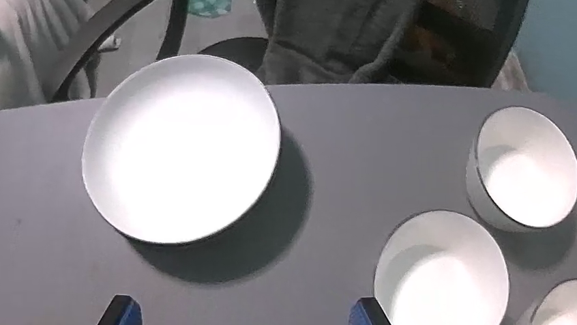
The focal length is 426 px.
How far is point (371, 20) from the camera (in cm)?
48.1
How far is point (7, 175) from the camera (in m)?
0.39
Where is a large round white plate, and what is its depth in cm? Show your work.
Position in the image: (181, 148)
Edge pixels: (91, 198), (272, 101)
Size in the image = sqrt((272 - 91)**2 + (198 - 101)**2) = 205 px
Real size ~ 16.6 cm
Distance = focal length * real size / size in the image = 426 * 16.6 / 205 = 34.5 cm
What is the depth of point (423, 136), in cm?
35.3
